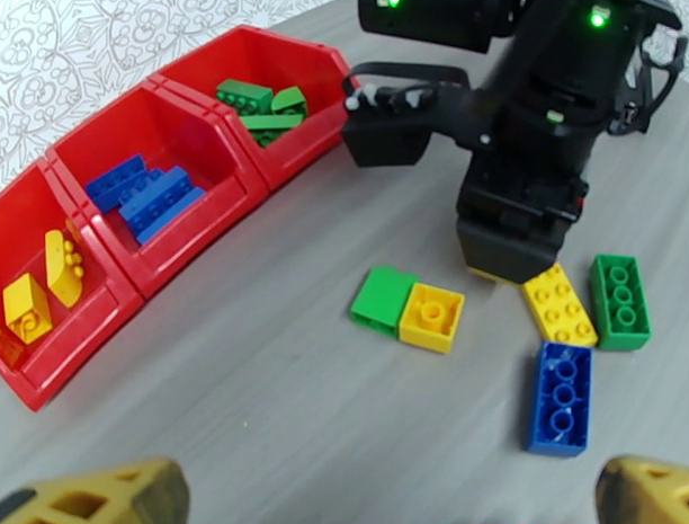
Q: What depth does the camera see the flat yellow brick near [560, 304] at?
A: 28.1 cm
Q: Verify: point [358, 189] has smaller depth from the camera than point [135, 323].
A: No
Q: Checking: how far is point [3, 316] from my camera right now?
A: 30.4 cm
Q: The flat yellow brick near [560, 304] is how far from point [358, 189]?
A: 18.1 cm
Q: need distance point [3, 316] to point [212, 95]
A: 29.6 cm
